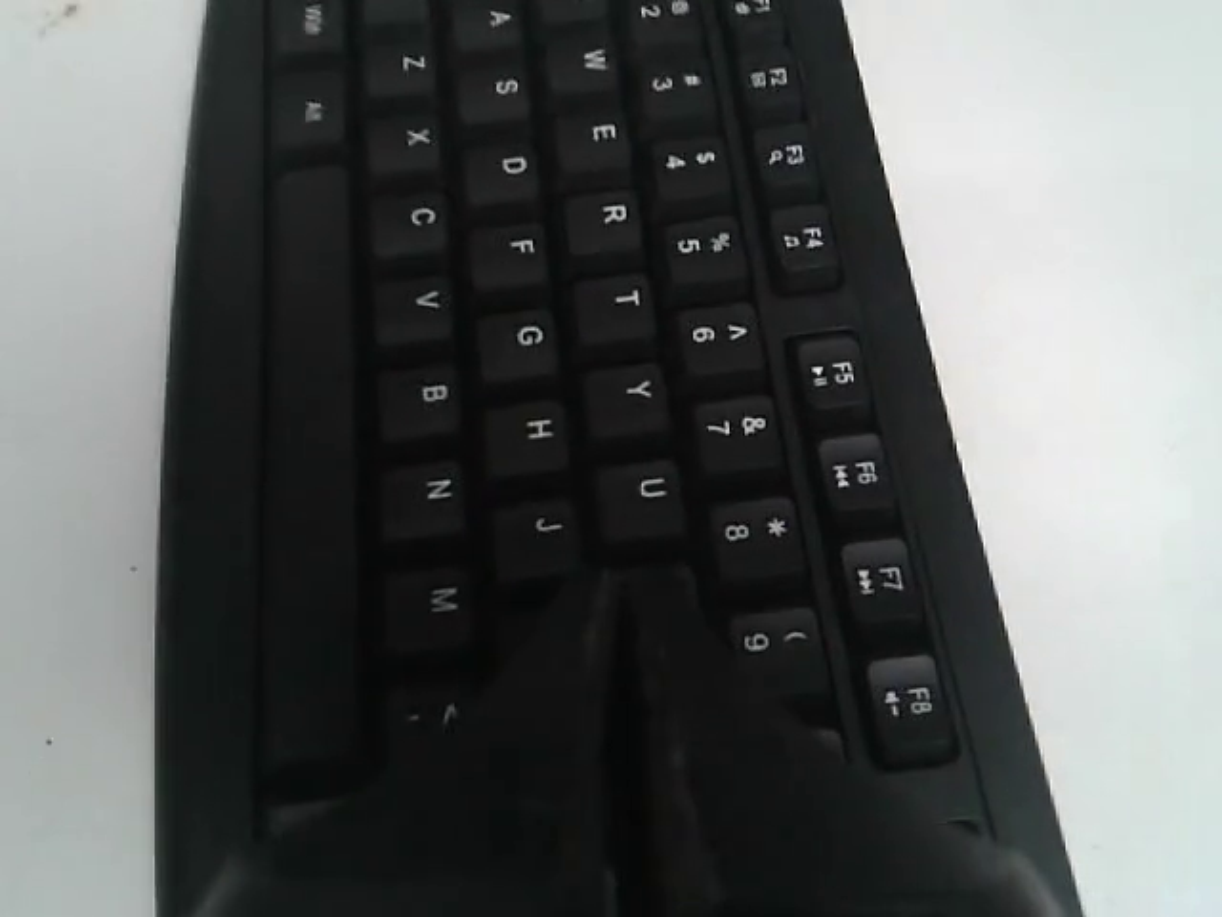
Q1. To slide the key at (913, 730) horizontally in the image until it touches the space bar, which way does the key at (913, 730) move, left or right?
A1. left

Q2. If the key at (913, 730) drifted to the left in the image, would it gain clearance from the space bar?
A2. no

